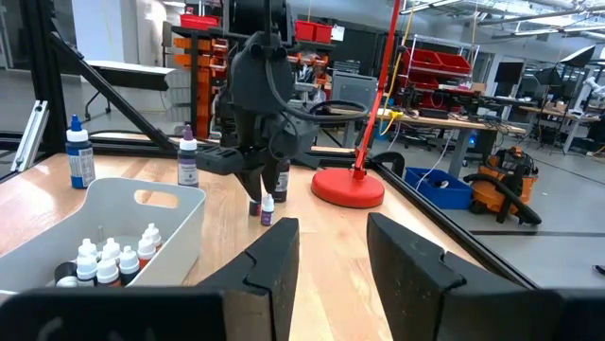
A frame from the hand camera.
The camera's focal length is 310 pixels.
distance from fingertips to the cap at [129, 260]: 10.4 inches
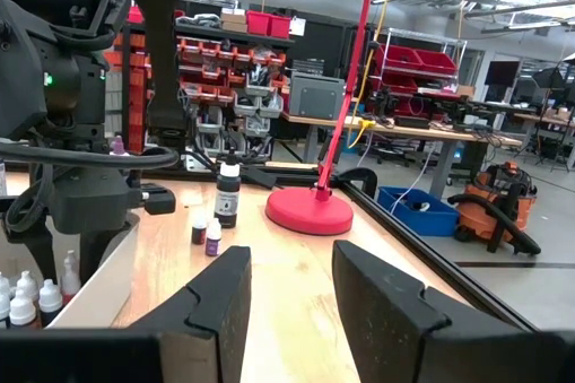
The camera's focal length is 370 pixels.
distance from fingertips to the cap at [50, 296]: 10.4 inches
